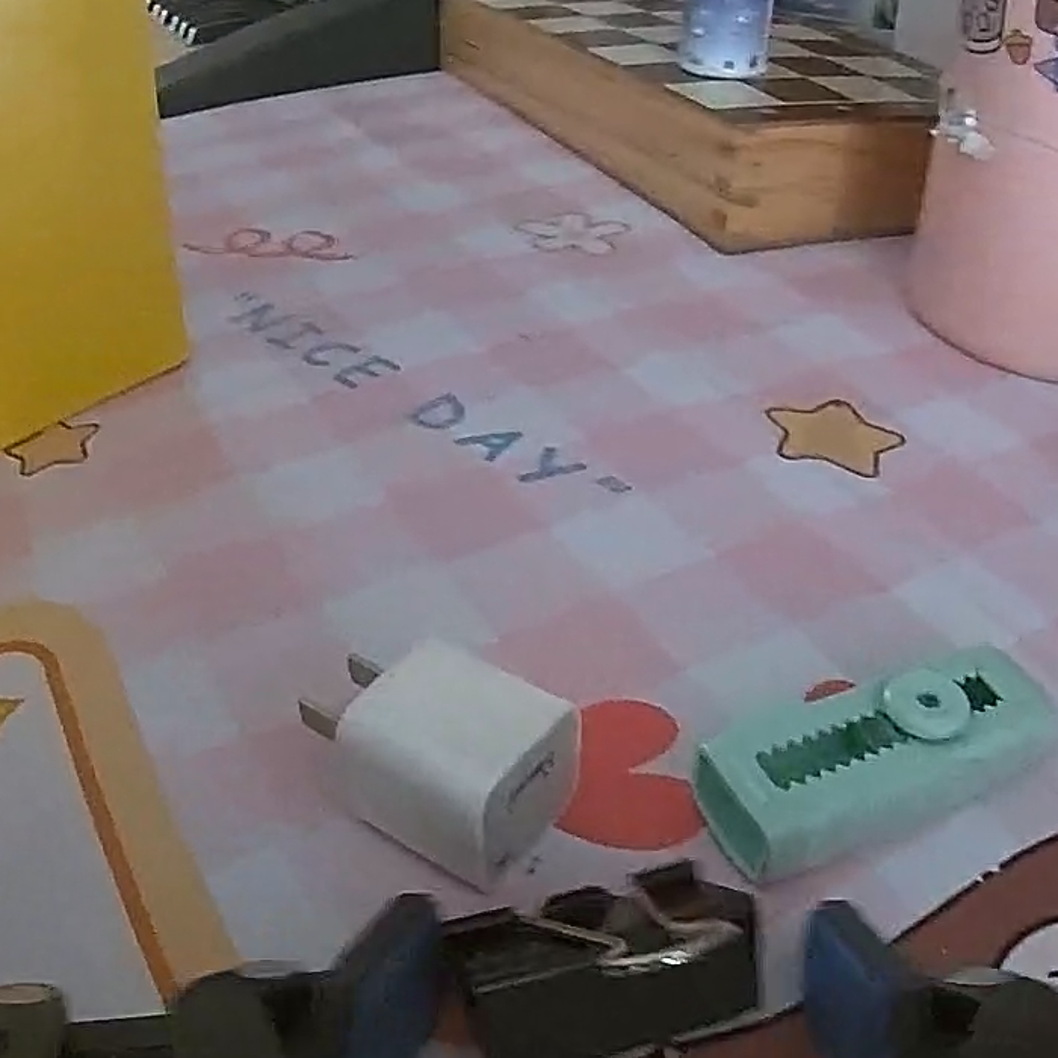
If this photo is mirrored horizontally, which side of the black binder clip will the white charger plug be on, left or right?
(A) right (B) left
A
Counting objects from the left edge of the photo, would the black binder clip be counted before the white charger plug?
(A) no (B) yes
A
